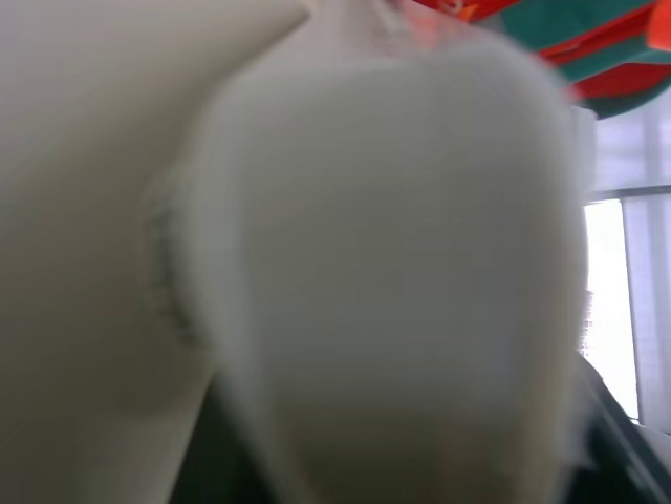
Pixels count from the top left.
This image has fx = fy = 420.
* **straight-line distance the surface at (517, 443) to the surface at (484, 154):** 4 cm
* **straight-line distance the surface at (470, 54) to the surface at (418, 185):** 2 cm
* **straight-line distance the surface at (533, 180) to the surface at (3, 176):** 9 cm
* **camera-to-surface at (418, 185) distance:** 6 cm
* **the surface at (490, 88) distance from viewpoint:** 6 cm
